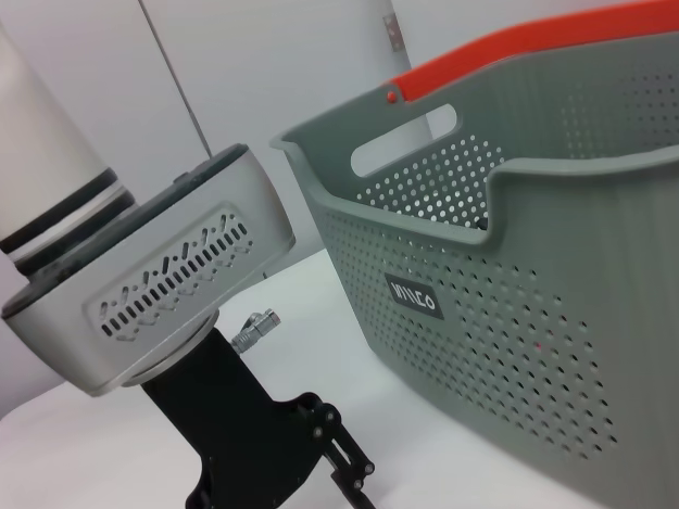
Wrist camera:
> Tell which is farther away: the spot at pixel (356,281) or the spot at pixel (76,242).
the spot at pixel (356,281)
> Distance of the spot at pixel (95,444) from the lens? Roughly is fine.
58 centimeters
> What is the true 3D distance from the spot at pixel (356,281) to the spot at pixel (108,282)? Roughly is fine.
23 centimeters
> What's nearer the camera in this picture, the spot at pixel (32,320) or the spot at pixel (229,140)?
the spot at pixel (32,320)
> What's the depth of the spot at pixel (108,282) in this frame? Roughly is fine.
26 centimeters
